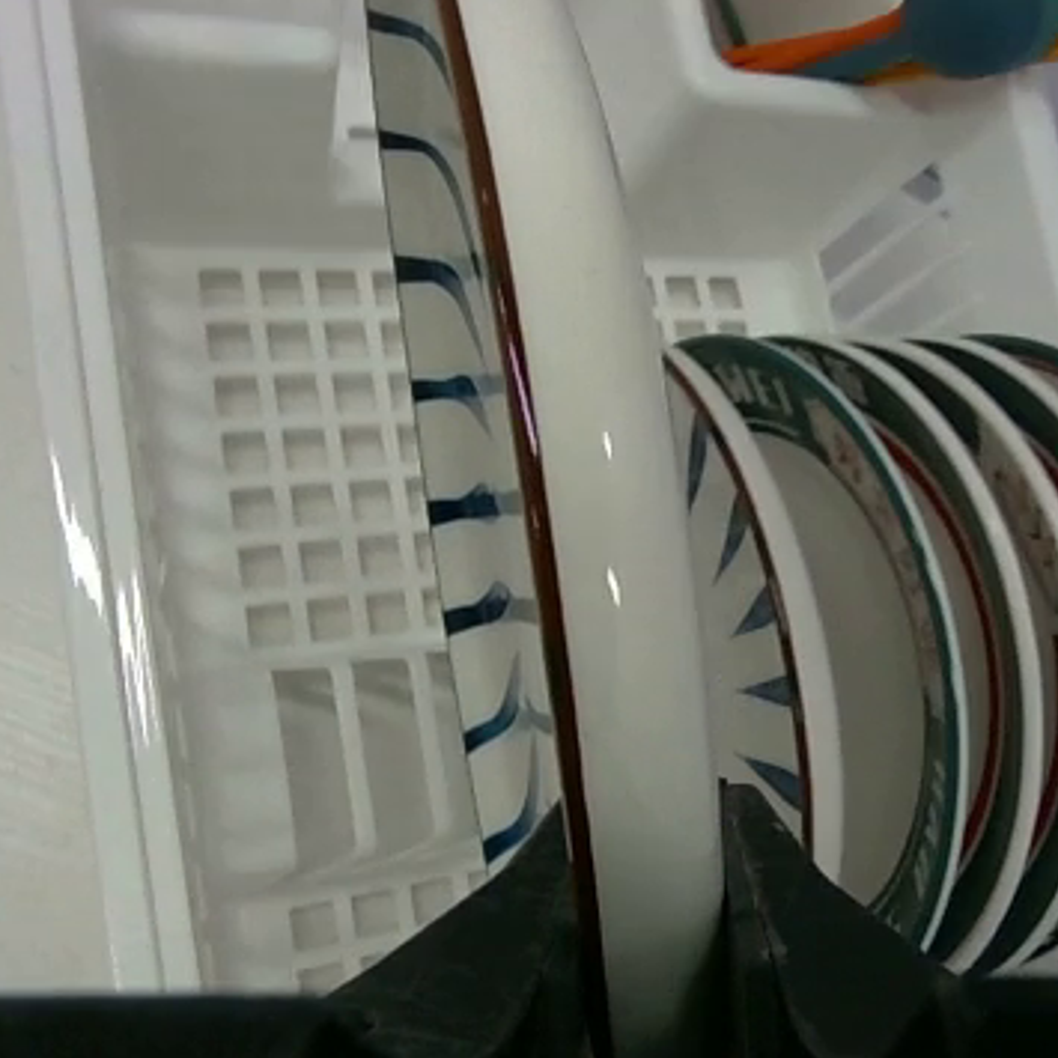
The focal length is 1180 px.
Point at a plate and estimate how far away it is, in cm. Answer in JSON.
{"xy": [847, 502], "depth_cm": 29.3}
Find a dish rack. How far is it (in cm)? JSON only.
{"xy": [266, 701], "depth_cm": 33.9}
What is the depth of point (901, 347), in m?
0.321
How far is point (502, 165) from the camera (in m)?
0.092
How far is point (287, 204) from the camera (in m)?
0.385
